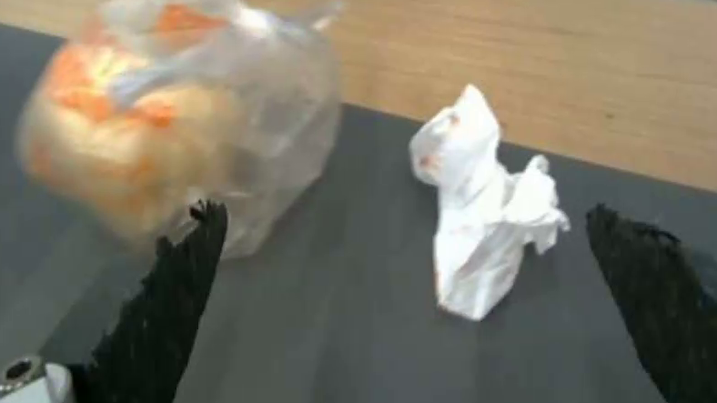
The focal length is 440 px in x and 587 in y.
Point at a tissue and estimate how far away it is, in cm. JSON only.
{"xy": [487, 212], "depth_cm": 18.5}
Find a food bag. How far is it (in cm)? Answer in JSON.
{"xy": [182, 121], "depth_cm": 15.3}
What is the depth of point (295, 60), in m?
0.184
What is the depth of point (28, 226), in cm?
19.4
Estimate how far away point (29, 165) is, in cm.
16.5
